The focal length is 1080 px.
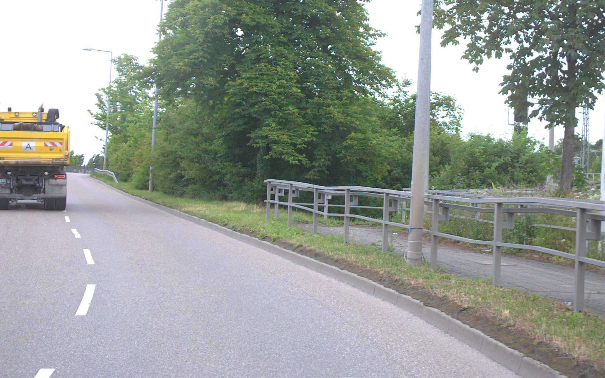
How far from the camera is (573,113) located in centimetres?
2141

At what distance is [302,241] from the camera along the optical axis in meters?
19.4

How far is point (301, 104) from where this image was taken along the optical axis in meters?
34.6

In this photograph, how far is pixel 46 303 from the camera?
40.7ft

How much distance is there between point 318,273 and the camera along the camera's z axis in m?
16.1

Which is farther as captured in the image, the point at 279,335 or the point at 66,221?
the point at 66,221

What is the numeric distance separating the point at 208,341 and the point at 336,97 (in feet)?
81.2

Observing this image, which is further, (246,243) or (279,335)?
(246,243)

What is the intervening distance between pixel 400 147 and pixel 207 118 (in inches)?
307

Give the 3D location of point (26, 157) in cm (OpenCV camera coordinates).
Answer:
(-851, -87, 3349)

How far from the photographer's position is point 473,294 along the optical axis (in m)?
11.4

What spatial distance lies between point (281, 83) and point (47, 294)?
21070 mm

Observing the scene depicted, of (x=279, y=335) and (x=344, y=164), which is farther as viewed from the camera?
(x=344, y=164)

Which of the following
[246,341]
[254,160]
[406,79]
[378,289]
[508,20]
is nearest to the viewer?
[246,341]

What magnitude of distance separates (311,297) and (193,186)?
2973 cm

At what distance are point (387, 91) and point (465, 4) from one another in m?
12.1

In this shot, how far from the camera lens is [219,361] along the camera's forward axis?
8775mm

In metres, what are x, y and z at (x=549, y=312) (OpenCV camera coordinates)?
(2.26, 1.15, 9.79)

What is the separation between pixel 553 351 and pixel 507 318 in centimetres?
151

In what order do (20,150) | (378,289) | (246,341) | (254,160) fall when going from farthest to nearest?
(254,160) → (20,150) → (378,289) → (246,341)

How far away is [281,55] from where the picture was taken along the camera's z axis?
33.7 metres

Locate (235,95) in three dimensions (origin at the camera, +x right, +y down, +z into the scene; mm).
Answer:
(-2248, -3057, 37268)

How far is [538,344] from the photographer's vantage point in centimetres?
855
